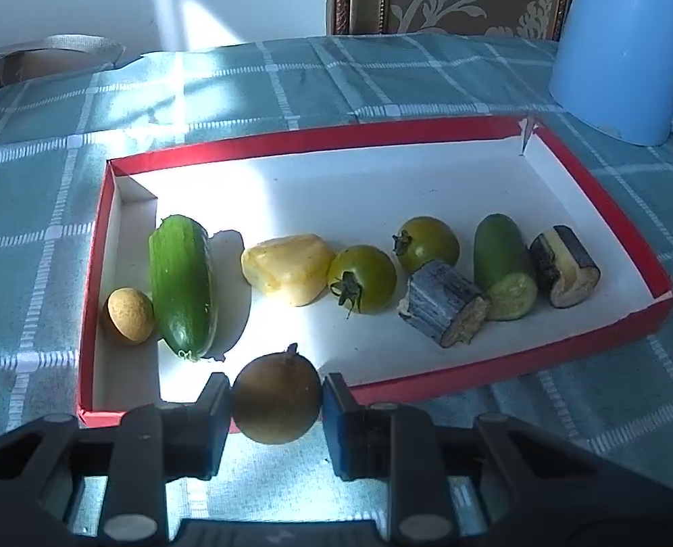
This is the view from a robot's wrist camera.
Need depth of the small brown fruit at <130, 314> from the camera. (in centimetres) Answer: 22.1 centimetres
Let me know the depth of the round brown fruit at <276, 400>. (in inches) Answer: 5.4 inches
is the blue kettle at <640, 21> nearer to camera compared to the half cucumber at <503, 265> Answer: No
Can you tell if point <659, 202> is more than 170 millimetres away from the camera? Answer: Yes
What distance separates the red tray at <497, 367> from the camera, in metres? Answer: 0.222 metres
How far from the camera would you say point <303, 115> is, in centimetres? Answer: 40.3 centimetres
